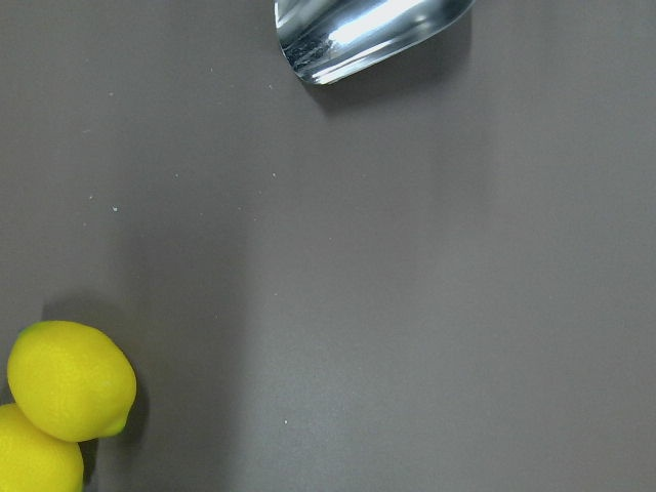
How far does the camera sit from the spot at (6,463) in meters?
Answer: 0.284 meters, roughly.
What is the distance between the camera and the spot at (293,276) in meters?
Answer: Roughly 0.345 meters.
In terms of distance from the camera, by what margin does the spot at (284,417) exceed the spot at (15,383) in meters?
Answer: My estimate is 0.054 meters.
